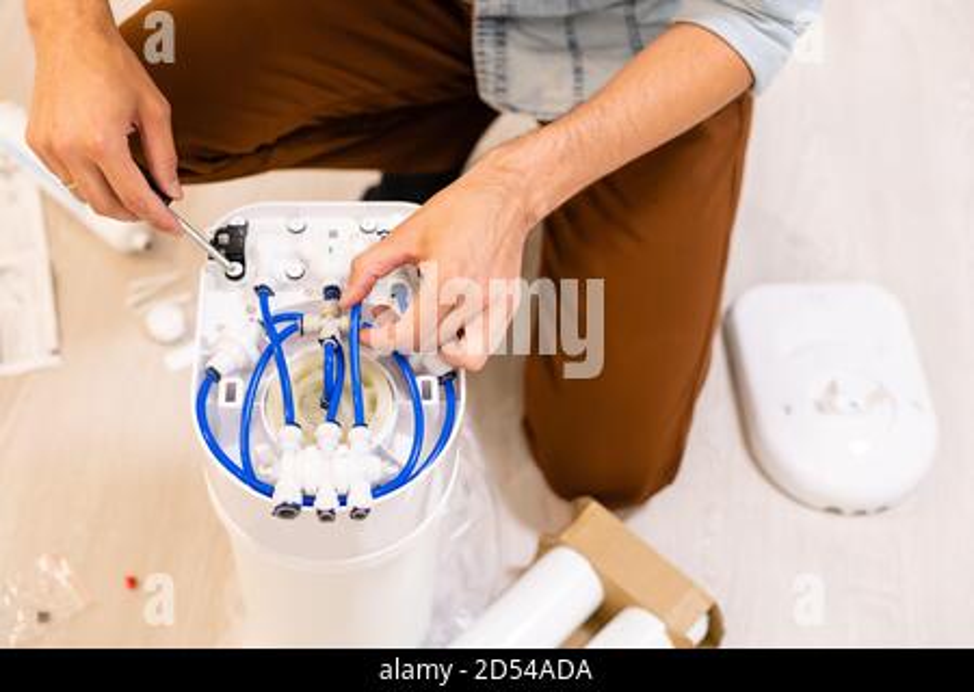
**Question:** What is the depth value of the white cylindrical filter cartridge at (540, 606)? Use a full sentence.
**Answer:** As far as I can tell, the white cylindrical filter cartridge at (540, 606) is 159 cm from the camera.

**Question:** Quick one: depth of the blue water tubing at (278, 353)? Use a full sentence.
**Answer:** The camera is separated from the blue water tubing at (278, 353) by 125 cm.

**Question:** Can you estimate how wide the small white part at (832, 394) actually is? Use a full sentence.
**Answer:** The width of the small white part at (832, 394) is 19 cm.

